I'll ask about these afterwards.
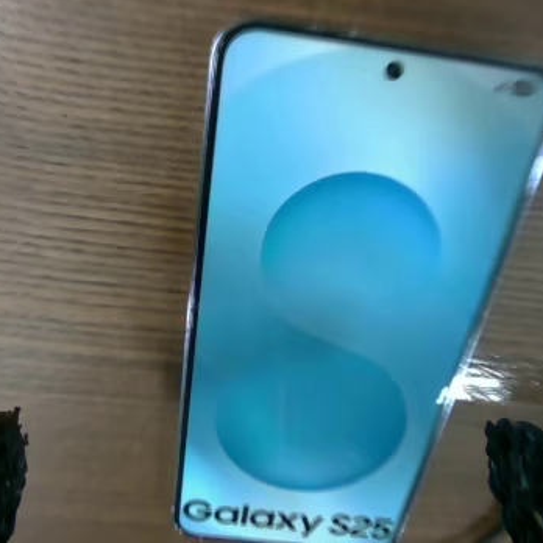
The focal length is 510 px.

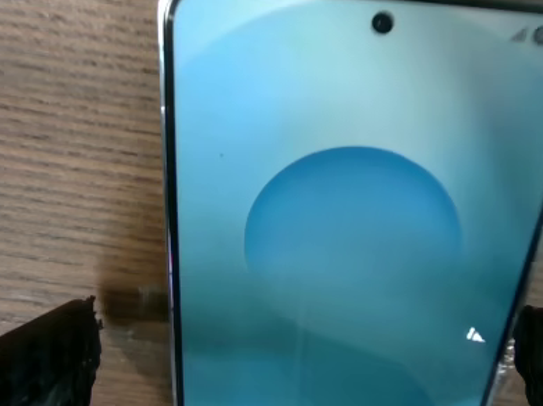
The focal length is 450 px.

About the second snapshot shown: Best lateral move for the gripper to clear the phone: left.
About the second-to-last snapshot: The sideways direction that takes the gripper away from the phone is left.
